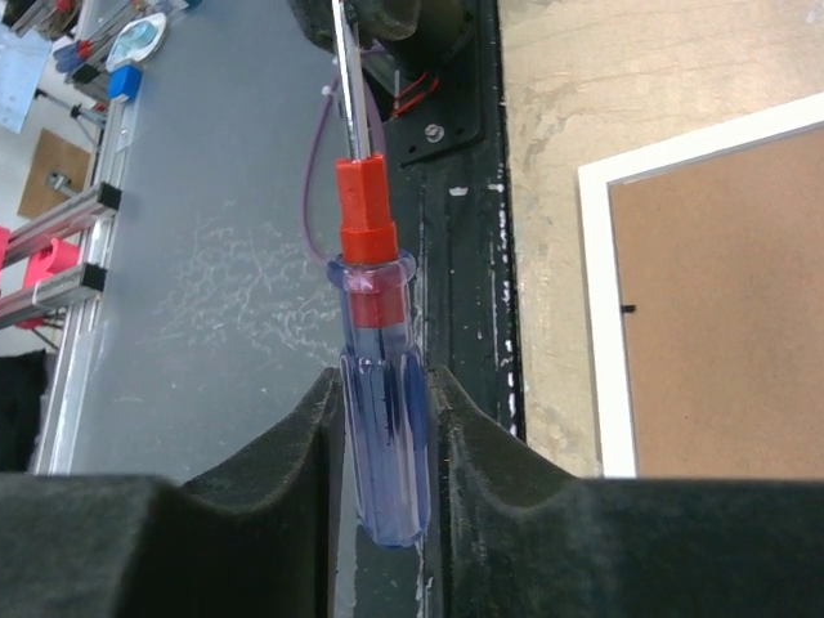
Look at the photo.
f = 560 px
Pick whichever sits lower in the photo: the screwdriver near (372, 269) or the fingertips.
the fingertips

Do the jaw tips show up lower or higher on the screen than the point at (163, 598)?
higher

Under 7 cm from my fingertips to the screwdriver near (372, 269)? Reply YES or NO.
YES

